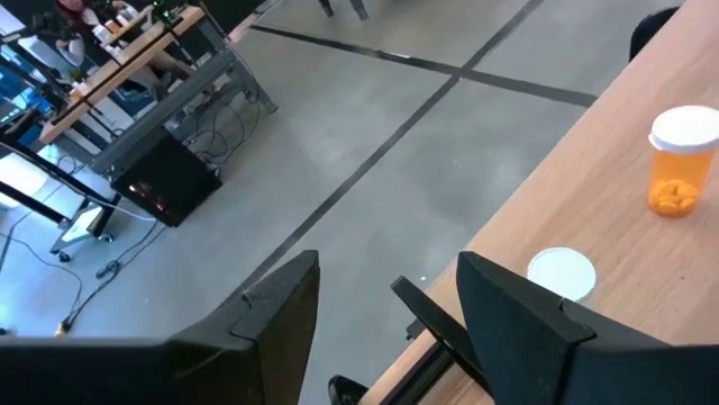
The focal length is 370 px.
depth at the spot at (443,164): 5 feet
excess range of the spot at (218,69) relative to the orange bottle at (680,169): 8 feet
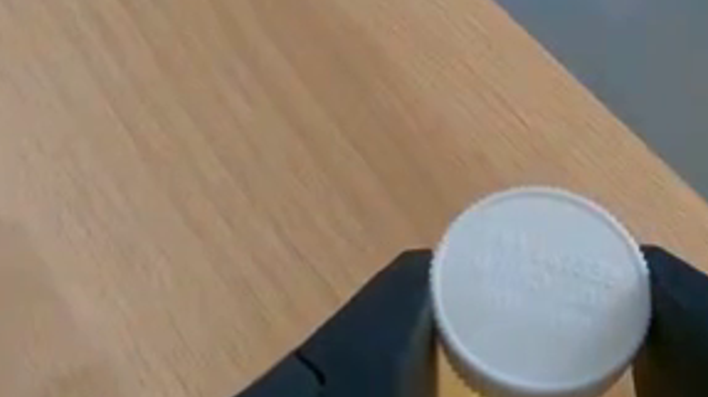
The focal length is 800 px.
depth at the spot at (642,107): 5 feet
